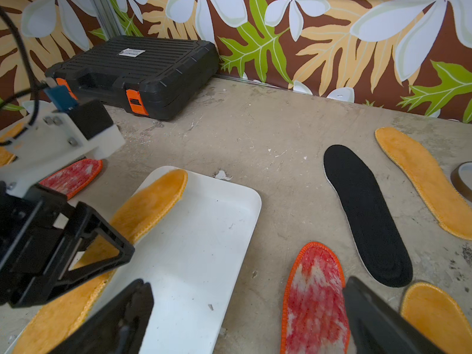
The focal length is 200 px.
Input: how far to the red-white insole at column 315, row 305 from the fingertips
Options: 9.1 cm | 4.5 cm | 2.2 cm | 18.5 cm
Output: 18.5 cm
